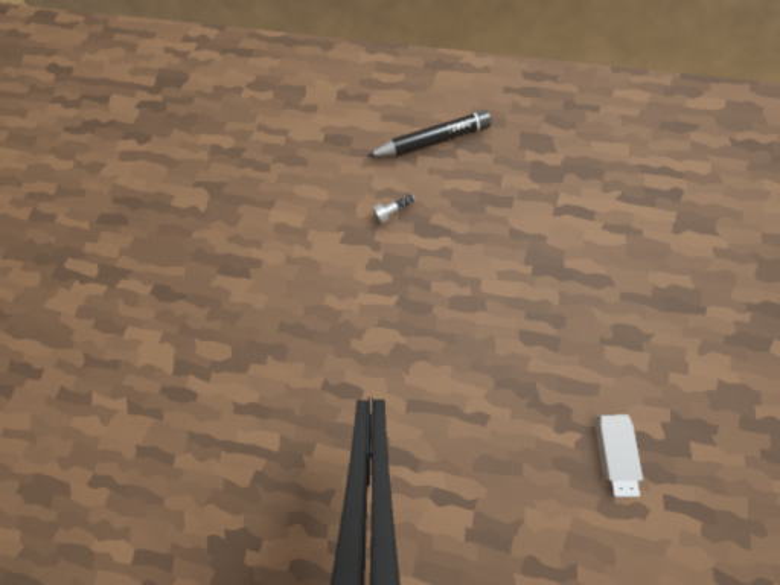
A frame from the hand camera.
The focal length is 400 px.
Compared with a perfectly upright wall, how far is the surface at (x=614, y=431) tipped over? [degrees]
89

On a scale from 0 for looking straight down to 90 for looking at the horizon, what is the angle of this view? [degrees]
16

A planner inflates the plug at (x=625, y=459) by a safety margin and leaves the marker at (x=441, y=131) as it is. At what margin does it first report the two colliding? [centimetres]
22.3

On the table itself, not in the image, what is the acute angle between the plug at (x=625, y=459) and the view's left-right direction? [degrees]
88

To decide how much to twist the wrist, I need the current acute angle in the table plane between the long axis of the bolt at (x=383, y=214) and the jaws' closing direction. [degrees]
28

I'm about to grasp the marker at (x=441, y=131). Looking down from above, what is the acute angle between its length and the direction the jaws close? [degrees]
16

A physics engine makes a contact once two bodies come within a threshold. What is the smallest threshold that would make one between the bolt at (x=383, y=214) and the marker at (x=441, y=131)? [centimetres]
3.6

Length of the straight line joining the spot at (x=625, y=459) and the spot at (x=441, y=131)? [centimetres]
25.6

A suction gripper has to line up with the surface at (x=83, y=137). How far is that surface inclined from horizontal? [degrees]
0

